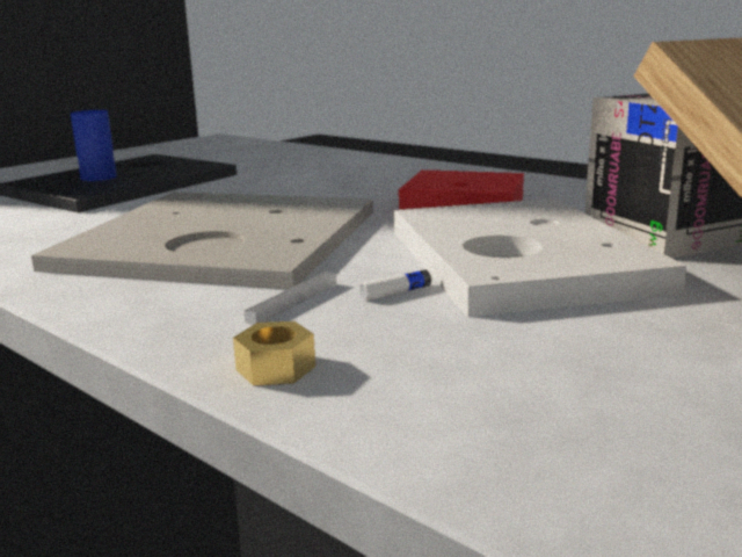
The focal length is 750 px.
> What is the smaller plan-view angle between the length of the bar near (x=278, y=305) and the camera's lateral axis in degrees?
57 deg
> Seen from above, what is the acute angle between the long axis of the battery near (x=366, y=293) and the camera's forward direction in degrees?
60 deg
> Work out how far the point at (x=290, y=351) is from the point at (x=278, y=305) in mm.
86 mm
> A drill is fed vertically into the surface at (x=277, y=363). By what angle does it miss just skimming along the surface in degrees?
0 deg
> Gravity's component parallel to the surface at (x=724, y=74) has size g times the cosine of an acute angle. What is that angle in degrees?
57 deg
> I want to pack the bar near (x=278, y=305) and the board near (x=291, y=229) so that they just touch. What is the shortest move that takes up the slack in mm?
10 mm
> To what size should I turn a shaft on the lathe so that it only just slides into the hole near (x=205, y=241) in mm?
54 mm
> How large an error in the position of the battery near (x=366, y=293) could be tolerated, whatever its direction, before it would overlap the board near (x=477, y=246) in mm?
6 mm
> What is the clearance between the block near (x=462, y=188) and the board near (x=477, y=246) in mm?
5 mm
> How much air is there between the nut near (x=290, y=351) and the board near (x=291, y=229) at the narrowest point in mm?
91 mm
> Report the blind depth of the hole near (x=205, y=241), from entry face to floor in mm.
5 mm
